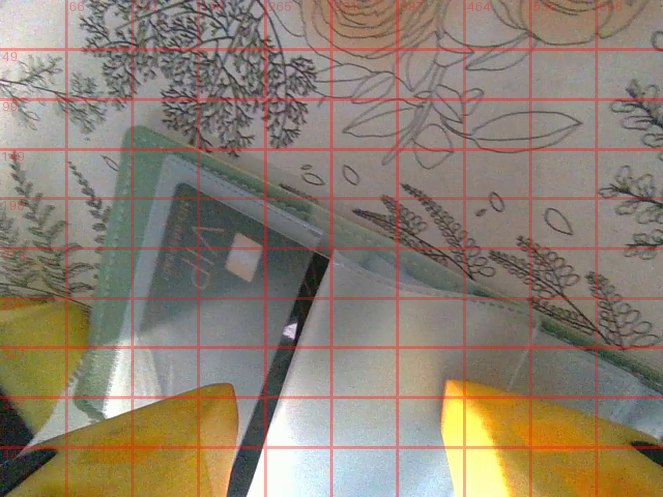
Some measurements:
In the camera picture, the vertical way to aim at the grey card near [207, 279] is up.
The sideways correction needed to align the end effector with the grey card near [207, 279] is 39mm left.
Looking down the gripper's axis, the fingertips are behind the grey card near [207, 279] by 37mm.
